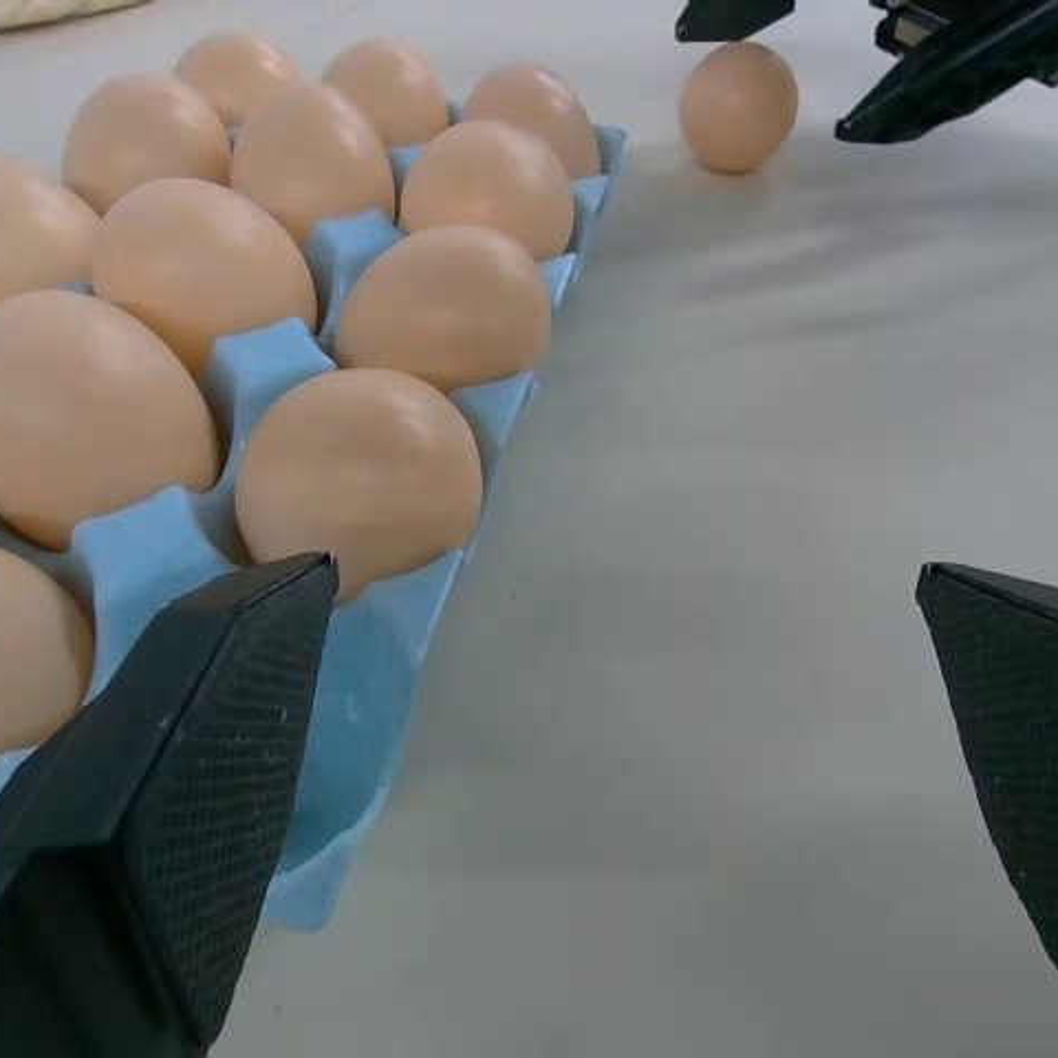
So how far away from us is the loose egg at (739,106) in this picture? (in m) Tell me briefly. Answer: The camera sees the loose egg at (739,106) at a depth of 0.279 m.
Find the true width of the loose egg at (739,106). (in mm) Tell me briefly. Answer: The true width of the loose egg at (739,106) is 38 mm.
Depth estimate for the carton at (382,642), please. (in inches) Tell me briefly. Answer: The distance from the camera to the carton at (382,642) is 5.1 in.
